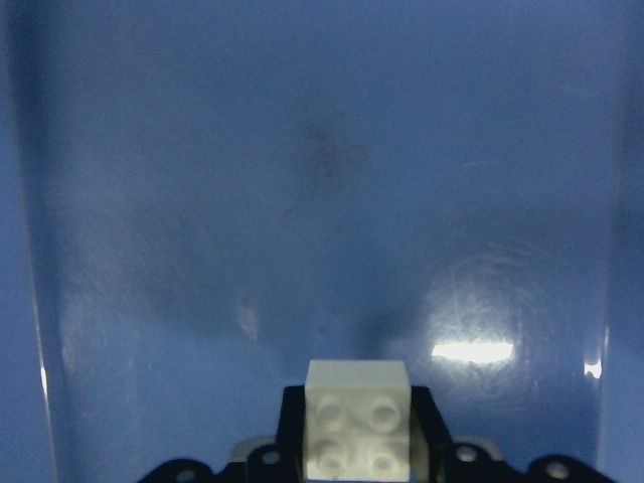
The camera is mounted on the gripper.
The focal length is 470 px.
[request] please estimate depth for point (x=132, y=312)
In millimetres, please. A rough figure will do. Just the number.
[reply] 175
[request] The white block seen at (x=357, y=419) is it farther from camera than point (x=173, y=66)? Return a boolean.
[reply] false
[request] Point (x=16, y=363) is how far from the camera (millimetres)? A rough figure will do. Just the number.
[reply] 170
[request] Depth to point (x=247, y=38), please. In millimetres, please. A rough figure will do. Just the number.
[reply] 160
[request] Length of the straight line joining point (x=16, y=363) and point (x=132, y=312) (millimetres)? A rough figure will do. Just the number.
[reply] 45
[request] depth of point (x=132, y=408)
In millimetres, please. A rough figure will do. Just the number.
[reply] 181
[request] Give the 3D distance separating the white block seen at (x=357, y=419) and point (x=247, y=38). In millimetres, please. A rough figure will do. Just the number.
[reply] 130
